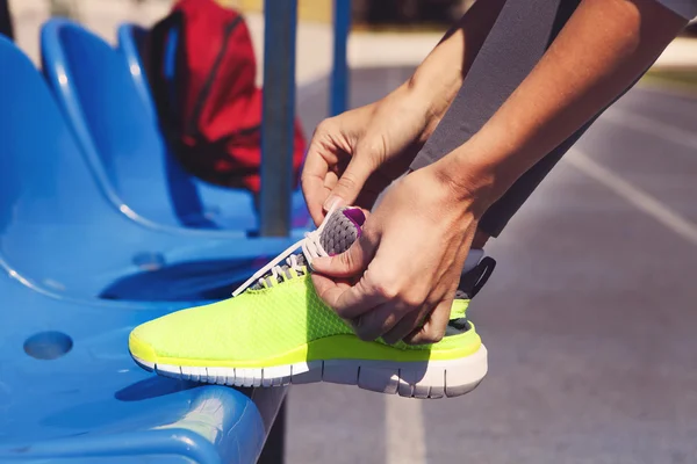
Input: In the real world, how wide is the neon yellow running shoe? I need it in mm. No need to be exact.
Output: 113 mm
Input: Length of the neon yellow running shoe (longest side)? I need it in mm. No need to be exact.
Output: 260 mm
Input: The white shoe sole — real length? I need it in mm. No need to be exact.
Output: 263 mm
